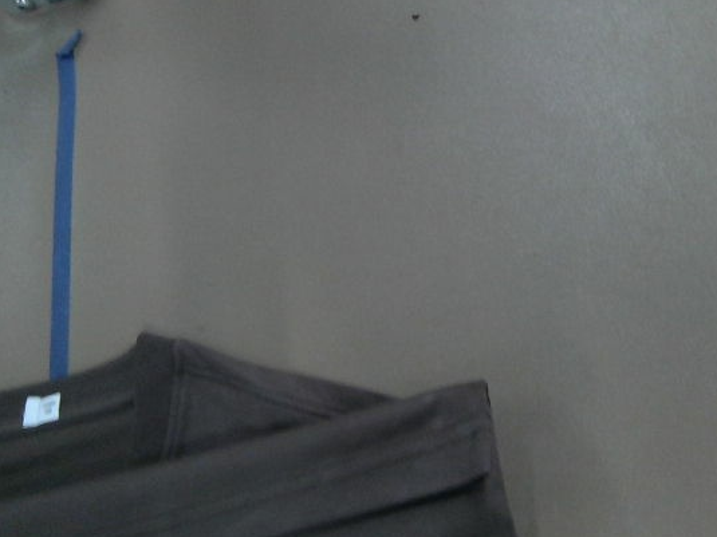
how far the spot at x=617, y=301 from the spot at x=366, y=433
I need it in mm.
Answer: Approx. 113 millimetres.
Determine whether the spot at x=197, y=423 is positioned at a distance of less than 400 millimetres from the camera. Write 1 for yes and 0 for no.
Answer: 1
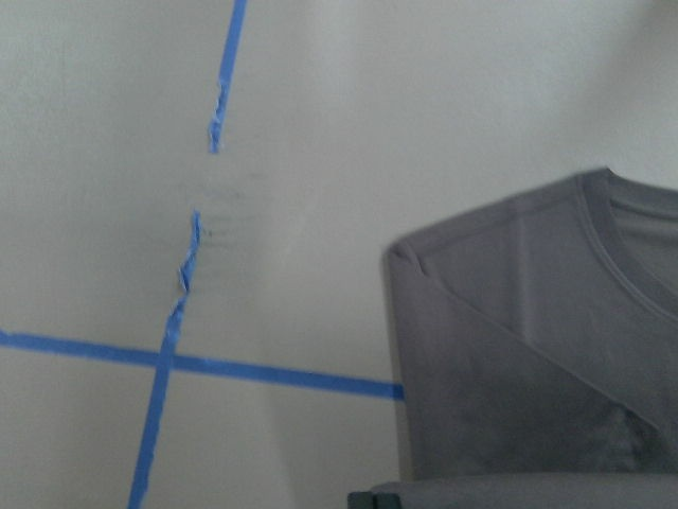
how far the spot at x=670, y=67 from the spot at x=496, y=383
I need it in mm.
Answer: Approx. 283 millimetres.
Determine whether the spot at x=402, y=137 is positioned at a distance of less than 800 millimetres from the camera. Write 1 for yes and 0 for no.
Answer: 1
